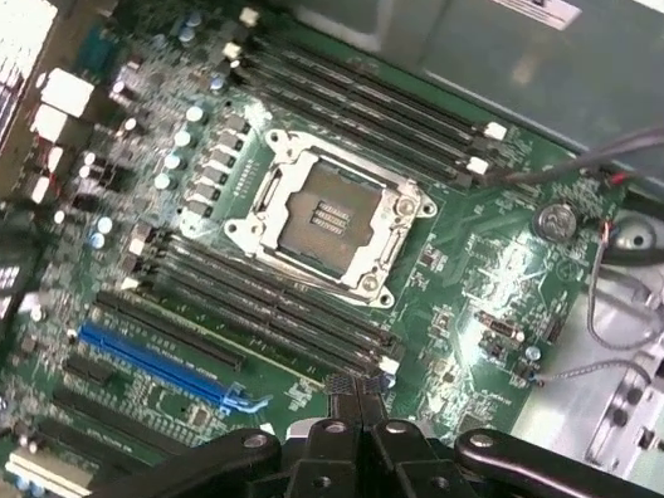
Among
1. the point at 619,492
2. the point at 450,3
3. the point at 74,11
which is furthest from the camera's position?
the point at 74,11

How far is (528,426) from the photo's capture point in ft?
0.962

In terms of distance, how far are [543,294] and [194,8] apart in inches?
10.05

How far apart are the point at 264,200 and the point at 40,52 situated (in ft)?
0.439

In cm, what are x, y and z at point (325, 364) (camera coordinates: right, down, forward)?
(-0.4, 6.5, 28.0)

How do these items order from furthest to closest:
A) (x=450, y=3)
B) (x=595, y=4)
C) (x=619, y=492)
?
1. (x=450, y=3)
2. (x=595, y=4)
3. (x=619, y=492)

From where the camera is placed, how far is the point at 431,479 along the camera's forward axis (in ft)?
0.282

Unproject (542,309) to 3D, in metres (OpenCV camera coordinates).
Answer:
(0.118, 0.034, 0.278)

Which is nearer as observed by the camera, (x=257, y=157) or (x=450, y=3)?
(x=450, y=3)

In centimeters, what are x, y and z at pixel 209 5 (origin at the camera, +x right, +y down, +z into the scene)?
(-7.0, -13.8, 27.6)

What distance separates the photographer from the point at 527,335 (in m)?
0.278

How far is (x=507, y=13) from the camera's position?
0.594 ft

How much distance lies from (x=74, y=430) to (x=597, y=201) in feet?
1.069

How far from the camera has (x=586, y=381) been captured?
291 millimetres

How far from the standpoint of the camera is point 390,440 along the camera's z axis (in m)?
0.105

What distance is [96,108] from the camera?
262 mm

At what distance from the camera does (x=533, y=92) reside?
235 millimetres

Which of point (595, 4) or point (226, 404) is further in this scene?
point (226, 404)

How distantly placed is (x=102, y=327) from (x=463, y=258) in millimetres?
209

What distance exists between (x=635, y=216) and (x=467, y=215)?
0.105 meters

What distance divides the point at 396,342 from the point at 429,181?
0.091 meters

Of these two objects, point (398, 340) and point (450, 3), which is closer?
point (450, 3)

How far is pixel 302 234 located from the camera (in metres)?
0.277
